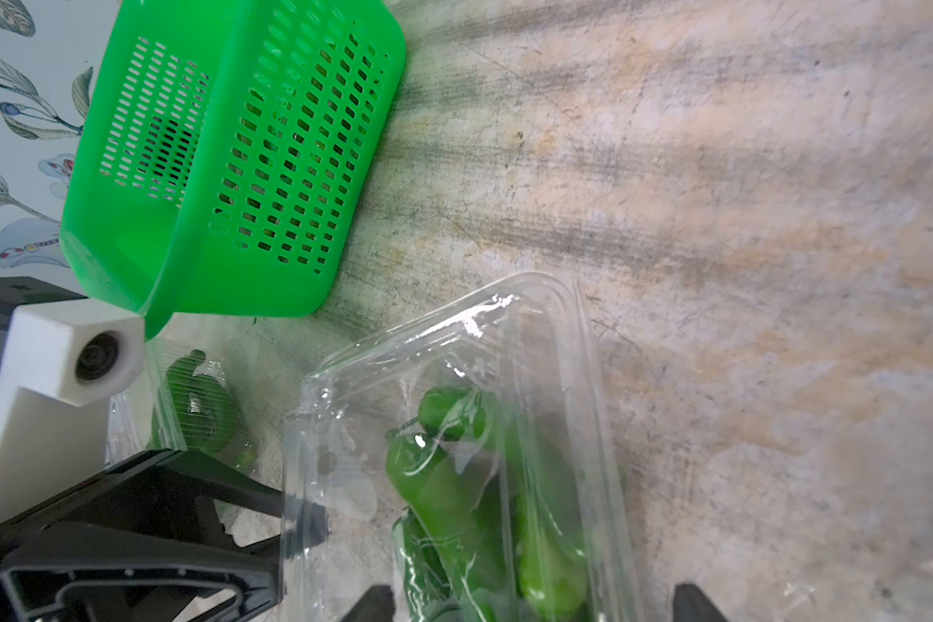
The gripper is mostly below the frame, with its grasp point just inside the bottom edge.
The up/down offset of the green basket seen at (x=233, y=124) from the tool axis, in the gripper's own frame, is 9.4 centimetres up.
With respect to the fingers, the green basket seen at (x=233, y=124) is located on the left.
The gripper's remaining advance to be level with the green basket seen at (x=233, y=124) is 17.2 centimetres.
